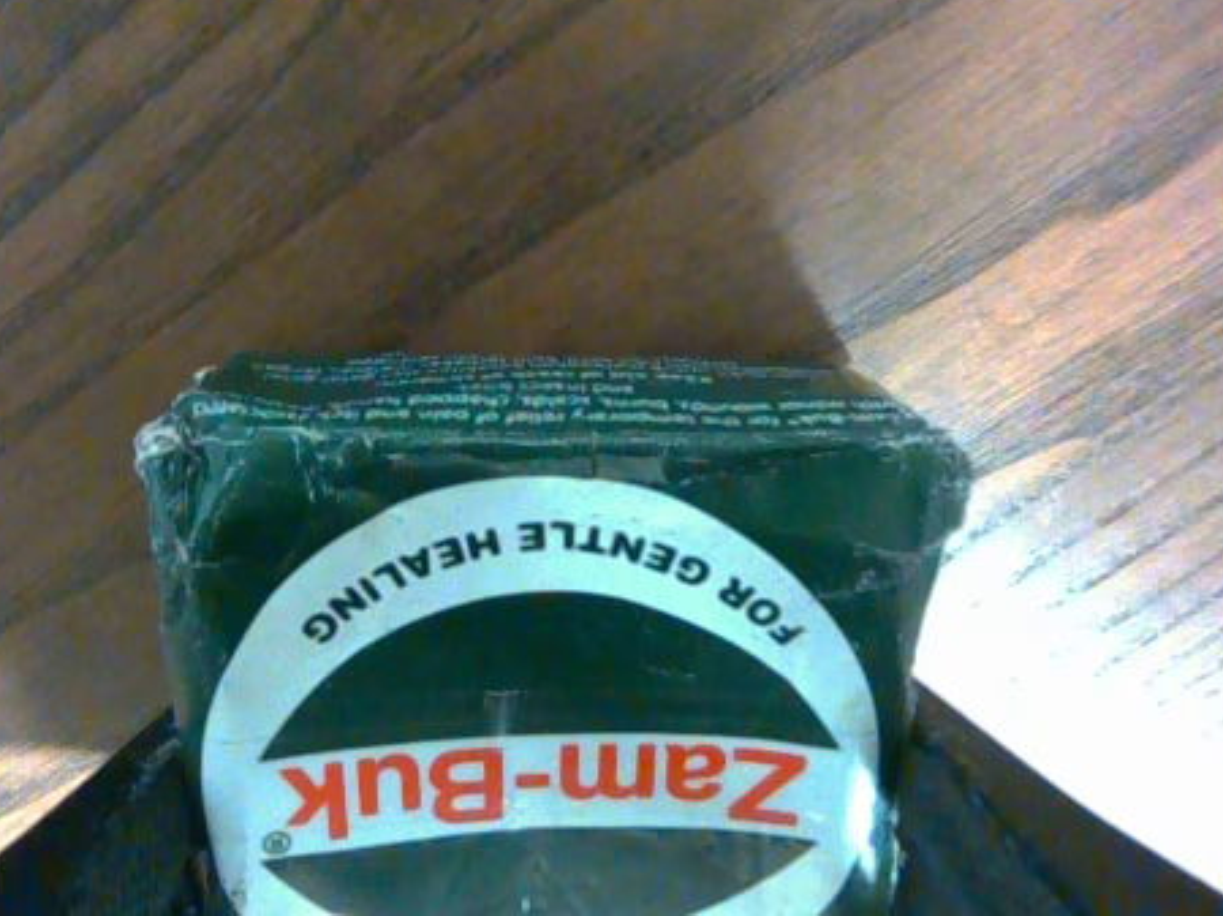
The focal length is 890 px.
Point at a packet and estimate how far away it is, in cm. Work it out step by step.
Pixel: (547, 574)
Edge pixels: (164, 636), (917, 636)
Size in pixels = 917 - 164 = 753 px
True size ~ 5.6 cm
Depth = focal length * true size / size in pixels = 890 * 5.6 / 753 = 6.6 cm
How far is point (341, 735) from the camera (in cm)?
6.5
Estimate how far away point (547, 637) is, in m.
0.063
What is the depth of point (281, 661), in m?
0.063
